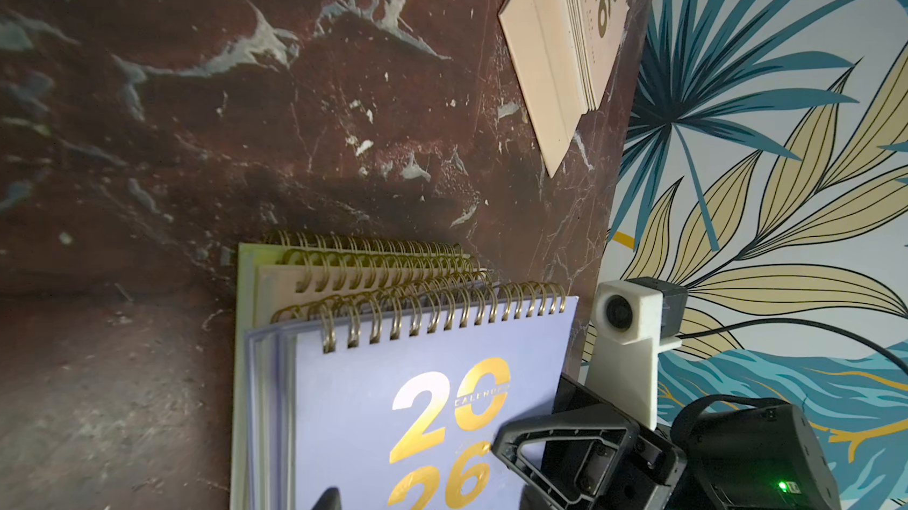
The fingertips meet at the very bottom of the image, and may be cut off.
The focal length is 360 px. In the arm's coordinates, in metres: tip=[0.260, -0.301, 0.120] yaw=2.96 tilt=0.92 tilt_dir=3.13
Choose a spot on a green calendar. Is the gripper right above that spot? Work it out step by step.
Green calendar: at (243, 266)
Spot straight below the gripper: (309, 419)
Error right in the picture: about 0.005 m, after correcting for the viewing angle (in raw pixels, the point is left of the landing spot)
Error up in the picture: about 0.044 m
Picture right, in the arm's axes = (cos(yaw), sin(yaw)) = (cos(2.96), sin(2.96)) = (-0.984, 0.181)
Picture up, in the arm's axes = (-sin(yaw), cos(yaw)) = (-0.181, -0.984)
Move = error right * picture right + error up * picture up = 0.005 * (-0.984, 0.181) + 0.044 * (-0.181, -0.984) = (-0.013, -0.042) m
Target = tip + move = (0.260, -0.301) + (-0.013, -0.042) = (0.247, -0.343) m
Distance to move = sqrt((-0.013)^2 + (-0.042)^2) = 0.044 m
Lined up (within 0.02 m)? 0.044 >= 0.02, so no
